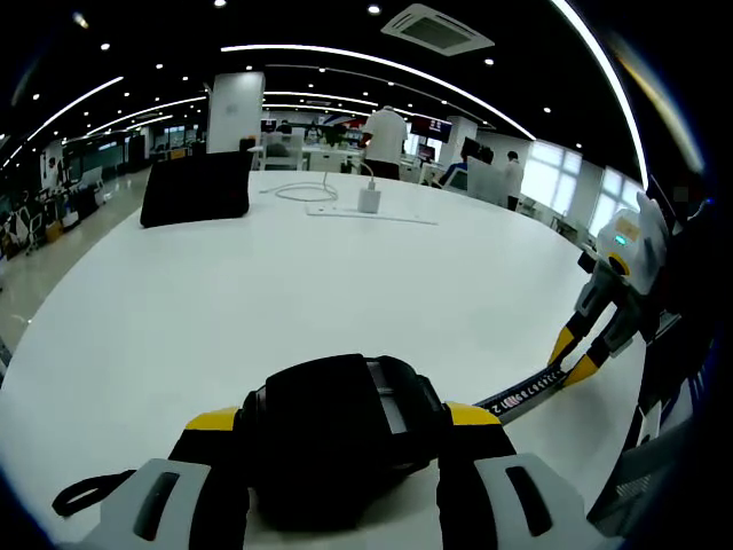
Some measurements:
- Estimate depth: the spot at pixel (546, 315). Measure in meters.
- 0.283 meters.
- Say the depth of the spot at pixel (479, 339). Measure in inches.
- 8.8 inches.
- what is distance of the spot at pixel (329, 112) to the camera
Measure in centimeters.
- 500.1 centimeters.
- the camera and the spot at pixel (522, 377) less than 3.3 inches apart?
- No.
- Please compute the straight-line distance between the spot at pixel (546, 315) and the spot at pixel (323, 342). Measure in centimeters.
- 32.9 centimeters.
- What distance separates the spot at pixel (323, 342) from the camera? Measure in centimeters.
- 19.5 centimeters.
